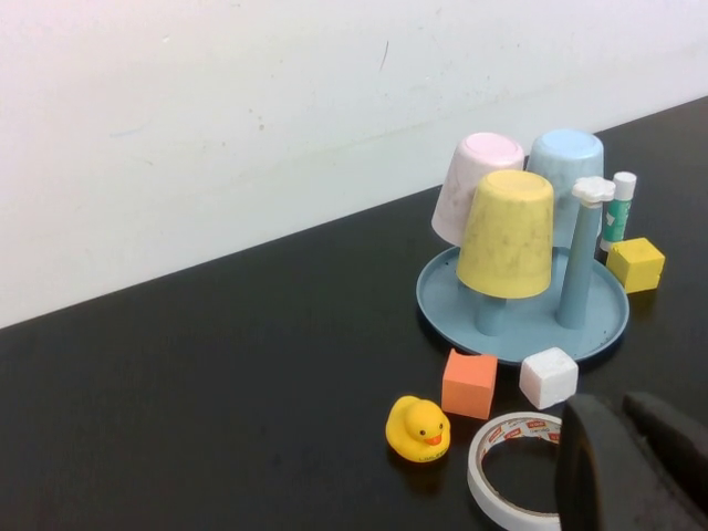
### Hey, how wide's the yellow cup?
69 mm

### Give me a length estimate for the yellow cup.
102 mm

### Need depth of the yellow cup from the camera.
525 mm

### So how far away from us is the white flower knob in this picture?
541 mm

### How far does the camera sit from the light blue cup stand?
633 mm

